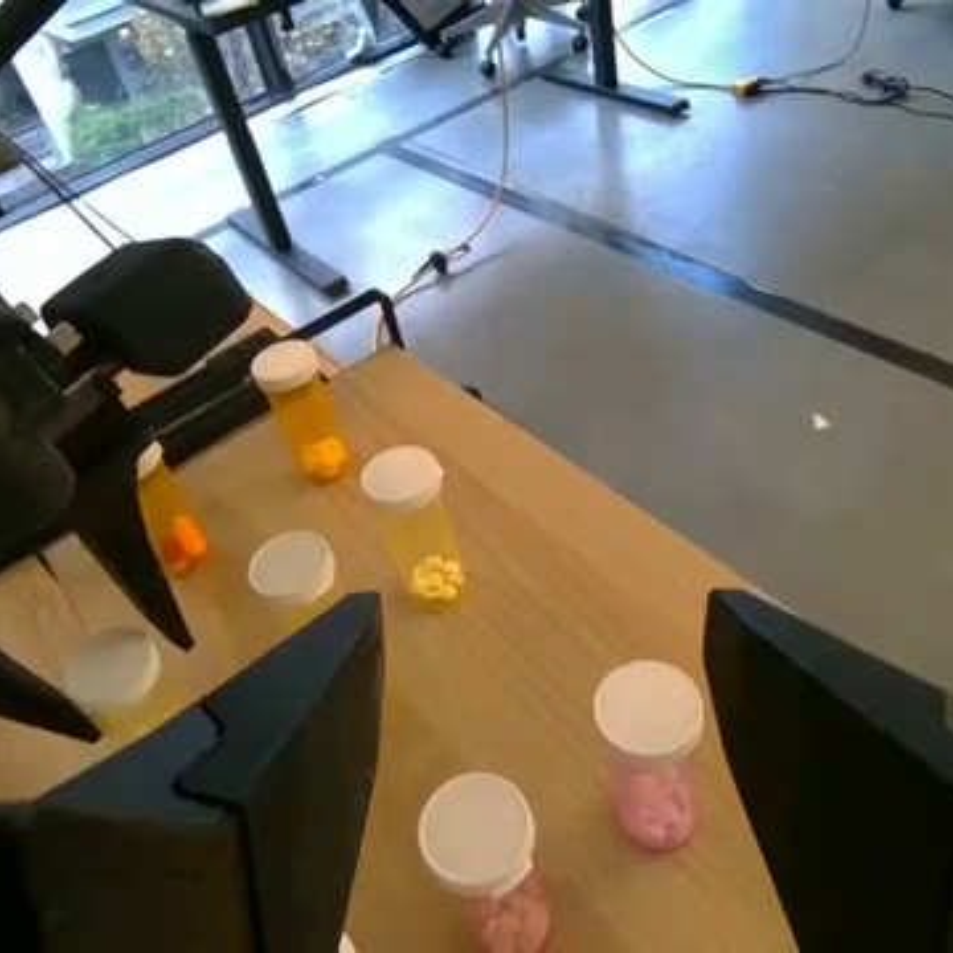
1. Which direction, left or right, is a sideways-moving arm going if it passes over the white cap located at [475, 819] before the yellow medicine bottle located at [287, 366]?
Left.
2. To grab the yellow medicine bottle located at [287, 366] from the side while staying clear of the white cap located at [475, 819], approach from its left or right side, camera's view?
Left.
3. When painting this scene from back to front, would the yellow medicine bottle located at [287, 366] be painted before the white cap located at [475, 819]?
Yes.
